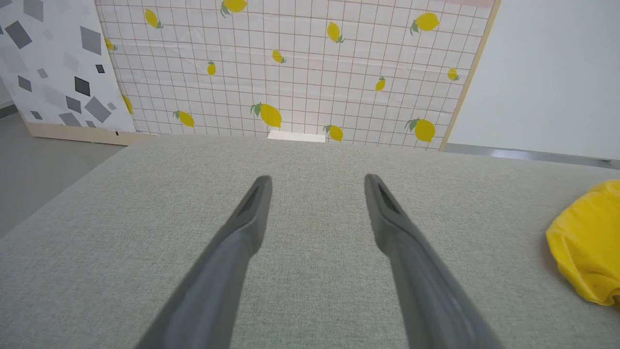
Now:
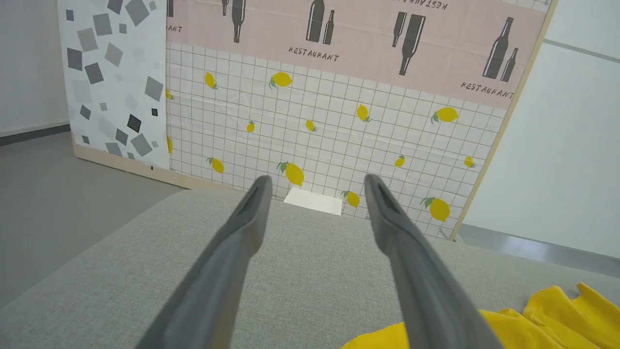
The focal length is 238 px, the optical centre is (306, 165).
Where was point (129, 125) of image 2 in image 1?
[77, 89]
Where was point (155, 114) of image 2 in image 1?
[101, 71]
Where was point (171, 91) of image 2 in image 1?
[112, 40]
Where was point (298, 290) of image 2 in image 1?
[272, 217]
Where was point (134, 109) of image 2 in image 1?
[77, 69]
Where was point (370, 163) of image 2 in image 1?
[349, 91]
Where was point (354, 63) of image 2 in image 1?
out of view
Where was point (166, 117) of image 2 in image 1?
[115, 72]
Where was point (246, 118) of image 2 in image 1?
[204, 58]
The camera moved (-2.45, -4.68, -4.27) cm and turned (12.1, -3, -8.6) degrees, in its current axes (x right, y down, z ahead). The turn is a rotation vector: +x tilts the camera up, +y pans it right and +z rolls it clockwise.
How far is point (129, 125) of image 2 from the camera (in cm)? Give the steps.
In image 1: (77, 89)
Lens distortion: too large to triangulate
Depth by eye ≈ 102.9 cm
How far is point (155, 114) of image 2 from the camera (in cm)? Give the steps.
In image 1: (101, 71)
Lens distortion: too large to triangulate
Depth by eye ≈ 98.8 cm
